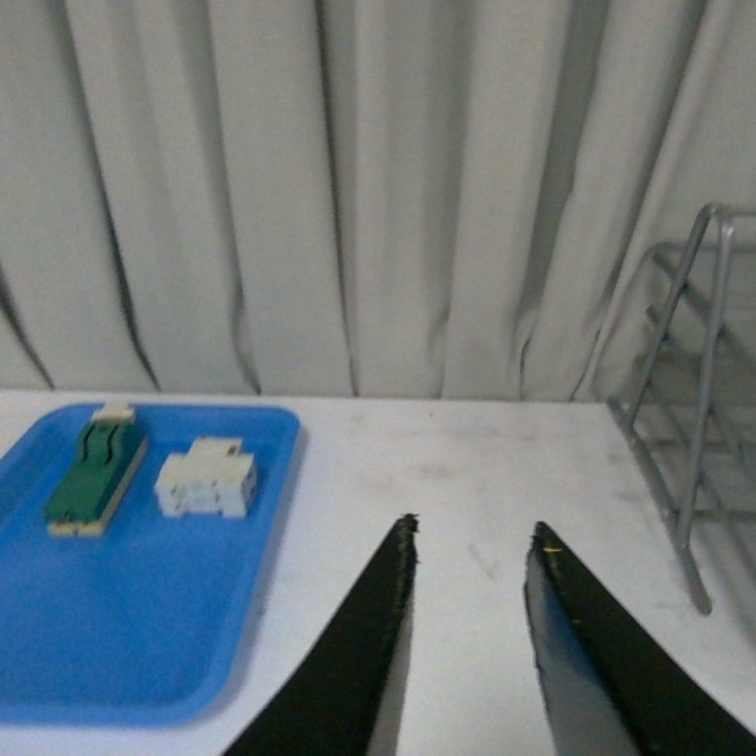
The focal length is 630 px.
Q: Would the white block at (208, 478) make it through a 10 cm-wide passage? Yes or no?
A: yes
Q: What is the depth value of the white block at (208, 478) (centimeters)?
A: 52.7 cm
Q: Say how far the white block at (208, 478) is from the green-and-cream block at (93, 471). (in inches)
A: 4.3 in
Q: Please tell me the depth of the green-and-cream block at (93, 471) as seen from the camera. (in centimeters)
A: 54.5 cm
